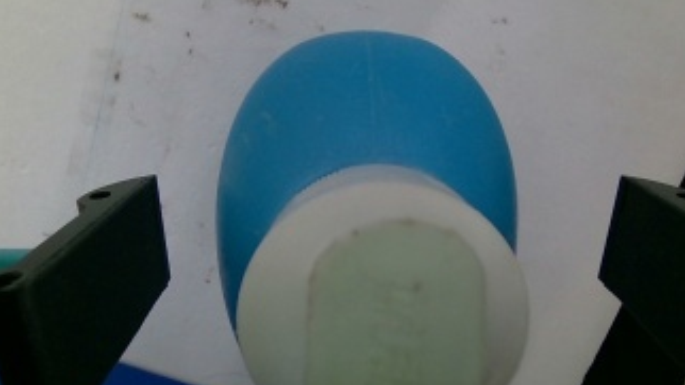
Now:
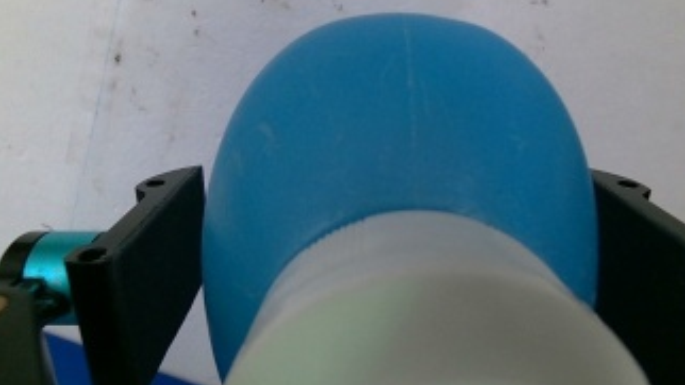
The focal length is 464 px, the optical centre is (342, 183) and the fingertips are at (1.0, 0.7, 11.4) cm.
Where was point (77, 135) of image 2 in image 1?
[78, 148]
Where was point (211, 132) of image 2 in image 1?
[204, 143]
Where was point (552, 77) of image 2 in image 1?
[513, 88]
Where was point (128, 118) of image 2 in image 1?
[127, 131]
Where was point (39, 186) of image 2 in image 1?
[40, 197]
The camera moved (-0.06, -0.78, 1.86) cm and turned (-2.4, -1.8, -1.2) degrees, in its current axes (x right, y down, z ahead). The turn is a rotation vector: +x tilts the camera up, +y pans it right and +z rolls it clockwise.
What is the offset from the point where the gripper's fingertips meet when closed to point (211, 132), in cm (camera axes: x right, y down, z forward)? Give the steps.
Match in image 1: (204, 143)
Lens distortion: small
Corrected for the turn = (204, 143) rotated by (2.4, 1.8, 1.2) degrees = (220, 121)
Disparity in y = 121 - 132 = -11 px
Pixels from centre = 121 - 183 = -62 px
Depth = (focal length · move down - pixels from centre · move ahead) / disparity = (464 · (-0.78) - (-62) · 1.86) / (-11) = (-361.92 - (-115.32)) / (-11) = -246.6 / (-11) = 22.4 cm
Right of the camera = (x - centre x) · depth / focal length = (211 - 342) · 22.4 / 464 = -6.3 cm
Down from the camera = (y - centre y) · depth / focal length = (132 - 183) · 22.4 / 464 = -2.5 cm
Offset = (right, down, depth) - fingertips = (-6.3, -2.5, 22.4) - (1.0, 0.7, 11.4) = (-7.3, -3.2, 11.0) cm
Between the fingers? no
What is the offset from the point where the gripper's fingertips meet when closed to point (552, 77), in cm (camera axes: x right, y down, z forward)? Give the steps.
Match in image 1: (513, 88)
Lens distortion: small
Corrected for the turn = (513, 88) rotated by (2.4, 1.8, 1.2) degrees = (534, 70)
Disparity in x = 534 - 552 = -18 px
Pixels from centre = 534 - 342 = 192 px
Depth = (focal length · move right - pixels from centre · move ahead) / disparity = (464 · (-0.06) - 192 · 1.86) / (-18) = (-27.84 - 357.12) / (-18) = -384.96 / (-18) = 21.4 cm
Right of the camera = (x - centre x) · depth / focal length = (552 - 342) · 21.4 / 464 = 9.7 cm
Down from the camera = (y - centre y) · depth / focal length = (77 - 183) · 21.4 / 464 = -4.9 cm
Offset = (right, down, depth) - fingertips = (9.7, -4.9, 21.4) - (1.0, 0.7, 11.4) = (8.7, -5.6, 10.0) cm
Between the fingers? no
